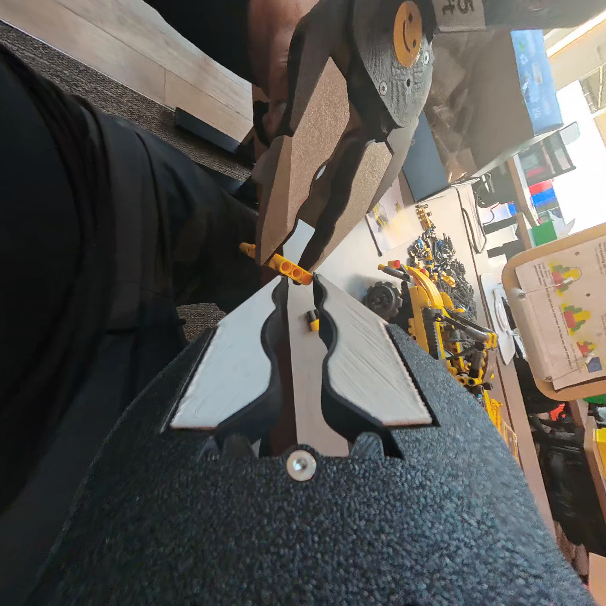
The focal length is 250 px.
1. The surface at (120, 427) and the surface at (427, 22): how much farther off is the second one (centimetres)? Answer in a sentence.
The surface at (427, 22) is farther by 7.7 cm.
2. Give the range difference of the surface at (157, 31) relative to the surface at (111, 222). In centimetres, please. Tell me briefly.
74.9 cm behind.
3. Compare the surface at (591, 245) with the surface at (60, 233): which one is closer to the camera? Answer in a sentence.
It's the surface at (60, 233).
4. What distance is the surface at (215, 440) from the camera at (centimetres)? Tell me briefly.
6.1 cm, roughly.
